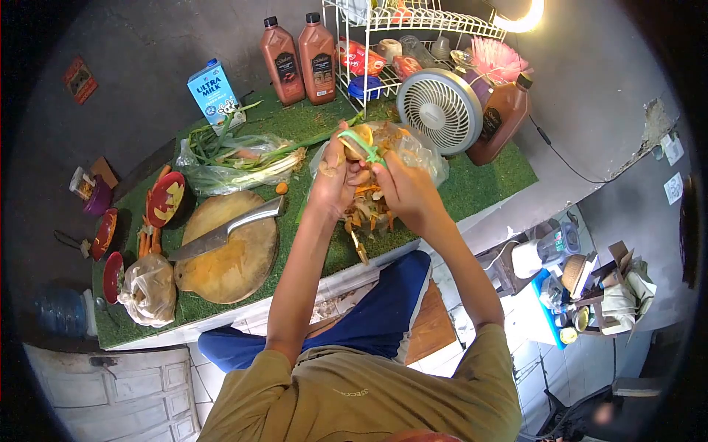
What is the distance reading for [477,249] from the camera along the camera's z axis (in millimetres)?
1048

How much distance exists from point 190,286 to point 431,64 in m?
0.801

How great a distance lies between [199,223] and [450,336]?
1.187m

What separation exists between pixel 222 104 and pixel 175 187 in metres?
0.241

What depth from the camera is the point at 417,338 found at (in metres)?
1.012

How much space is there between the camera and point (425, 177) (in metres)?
0.290

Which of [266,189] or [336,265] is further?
[266,189]

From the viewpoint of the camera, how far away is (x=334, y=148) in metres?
0.285

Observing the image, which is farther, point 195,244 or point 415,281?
point 415,281

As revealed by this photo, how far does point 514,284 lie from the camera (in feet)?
2.986

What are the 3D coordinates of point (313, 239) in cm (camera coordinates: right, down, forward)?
(-5.4, 1.3, 31.5)

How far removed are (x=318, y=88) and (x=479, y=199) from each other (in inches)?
18.36

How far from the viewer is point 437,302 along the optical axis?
105.8 cm

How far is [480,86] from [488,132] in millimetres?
166

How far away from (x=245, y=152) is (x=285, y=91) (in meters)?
0.197

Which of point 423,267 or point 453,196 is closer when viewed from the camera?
point 453,196

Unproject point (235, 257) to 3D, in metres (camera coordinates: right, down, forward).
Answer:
(-0.221, 0.052, 0.386)

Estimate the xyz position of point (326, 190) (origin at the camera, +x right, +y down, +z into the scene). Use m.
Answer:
(-0.033, -0.052, 0.295)

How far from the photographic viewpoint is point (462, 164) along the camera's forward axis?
47.8cm

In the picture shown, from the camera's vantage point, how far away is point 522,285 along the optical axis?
0.906 metres

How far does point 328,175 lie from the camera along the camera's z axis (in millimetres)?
288
